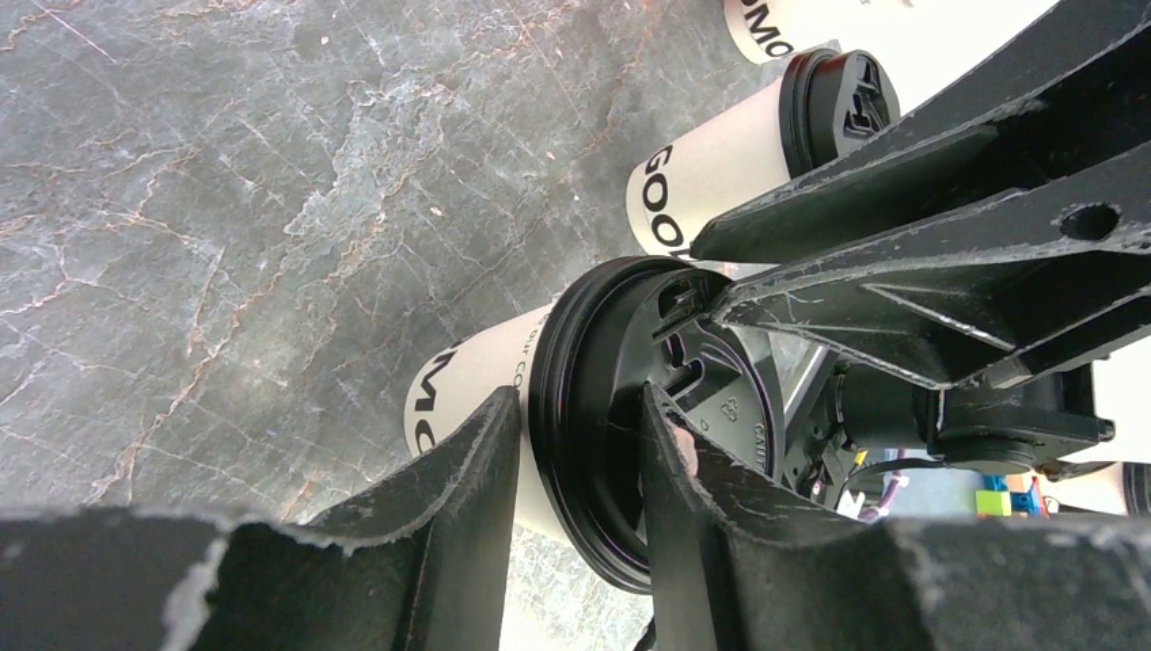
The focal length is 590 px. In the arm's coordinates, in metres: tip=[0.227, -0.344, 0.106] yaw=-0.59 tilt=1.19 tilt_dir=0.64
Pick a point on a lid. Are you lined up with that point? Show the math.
Lid: pixel (604, 326)
Where the gripper would land if lowered vertically: (577, 400)
Gap right in the picture ≈ -0.003 m
Gap up in the picture ≈ 0.016 m
Picture right, in the arm's axes = (cos(yaw), sin(yaw)) = (cos(-0.59), sin(-0.59)) = (0.831, -0.556)
Picture up, in the arm's axes = (-sin(yaw), cos(yaw)) = (0.556, 0.831)
Move = gap right · picture right + gap up · picture up = -0.003 · (0.831, -0.556) + 0.016 · (0.556, 0.831) = (0.006, 0.015) m
Target = tip + move = (0.227, -0.344) + (0.006, 0.015) = (0.233, -0.329) m
Length of the move = √(0.006² + 0.015²) = 0.016 m
Lined up (within 0.02 m)? 0.016 < 0.02, so yes
